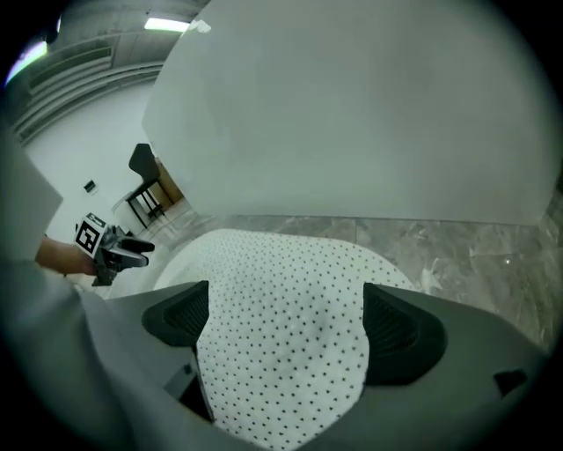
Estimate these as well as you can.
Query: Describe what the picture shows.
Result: A fisheye view past two dark gripper fingers shows a white surface with dark dots, a large pale panel, a grey marbled floor, a dark chair by a wall, and a gloved hand with a black-and-white marker at the left.
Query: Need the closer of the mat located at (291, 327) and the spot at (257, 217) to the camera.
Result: The mat located at (291, 327)
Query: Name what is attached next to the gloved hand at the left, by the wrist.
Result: A black-and-white square marker
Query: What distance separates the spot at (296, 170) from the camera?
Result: 26.7 cm
